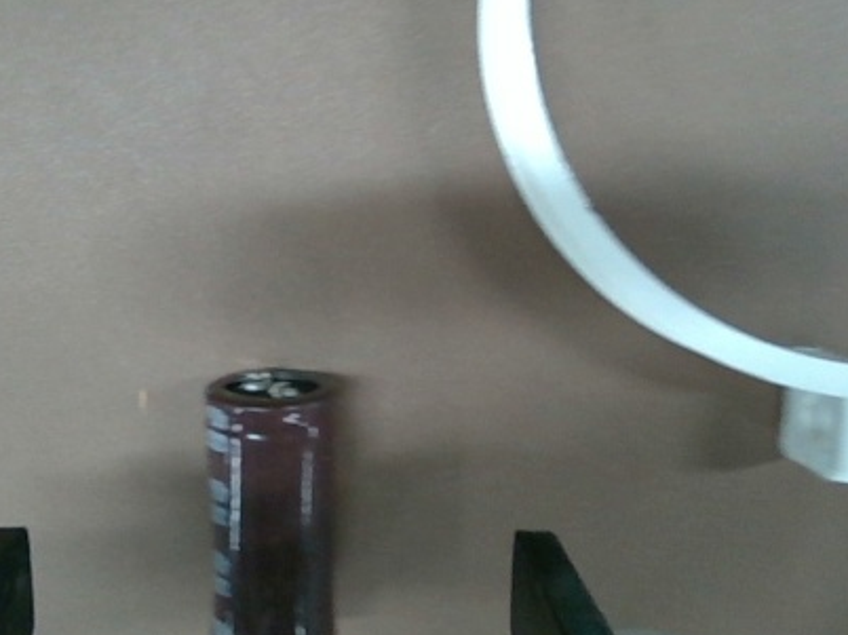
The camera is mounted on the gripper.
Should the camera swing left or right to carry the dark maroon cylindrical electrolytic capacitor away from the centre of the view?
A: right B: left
A
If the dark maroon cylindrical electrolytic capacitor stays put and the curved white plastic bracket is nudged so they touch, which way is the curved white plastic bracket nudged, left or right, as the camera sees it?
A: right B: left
B
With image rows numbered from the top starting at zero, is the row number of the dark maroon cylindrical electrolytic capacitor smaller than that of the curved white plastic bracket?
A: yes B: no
B
